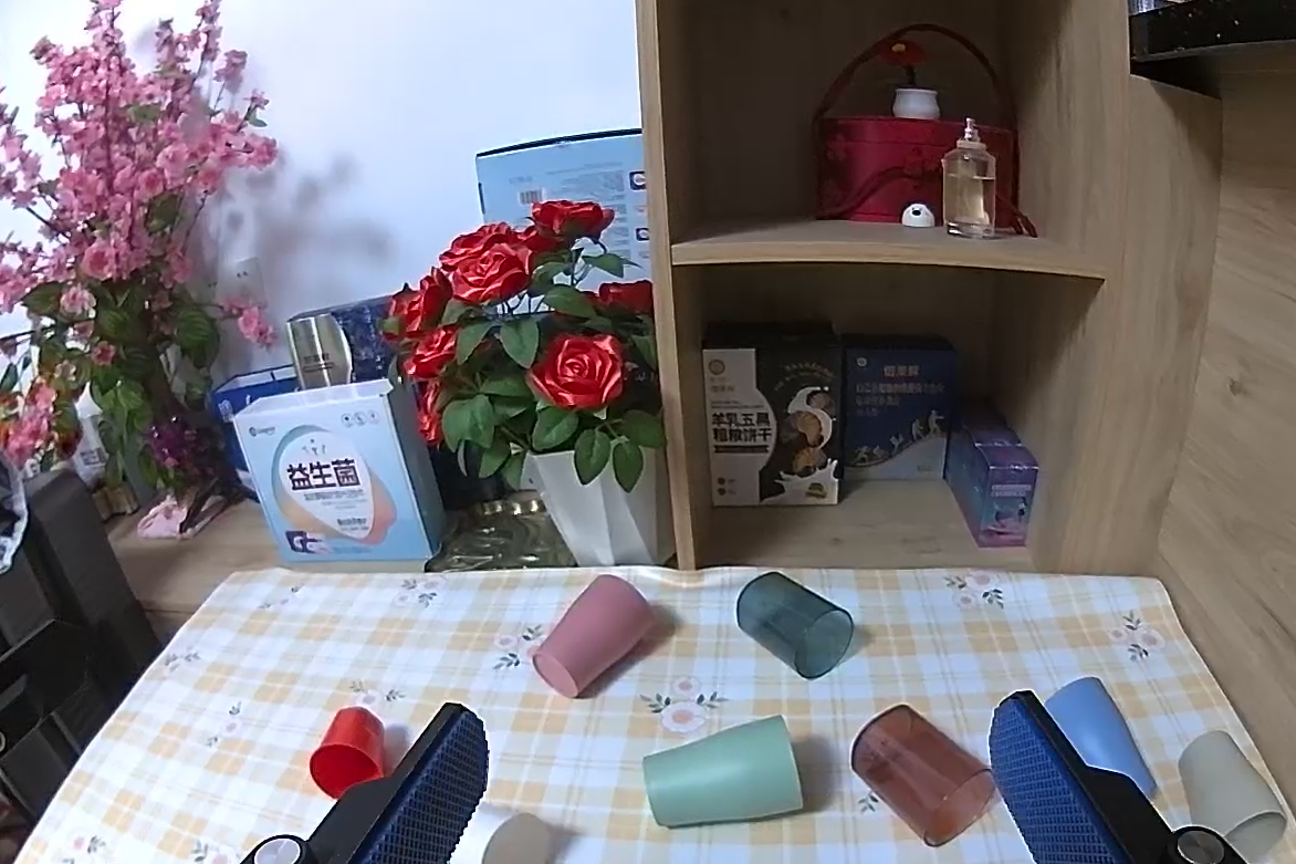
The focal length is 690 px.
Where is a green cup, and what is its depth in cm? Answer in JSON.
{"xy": [733, 776], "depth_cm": 44.9}
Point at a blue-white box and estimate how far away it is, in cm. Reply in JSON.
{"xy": [341, 461], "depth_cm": 78.0}
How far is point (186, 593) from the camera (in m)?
0.814
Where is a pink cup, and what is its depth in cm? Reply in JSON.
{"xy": [610, 616], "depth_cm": 60.8}
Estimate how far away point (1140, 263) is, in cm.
53.3
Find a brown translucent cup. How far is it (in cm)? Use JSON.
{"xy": [937, 787], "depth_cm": 42.1}
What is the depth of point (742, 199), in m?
0.832
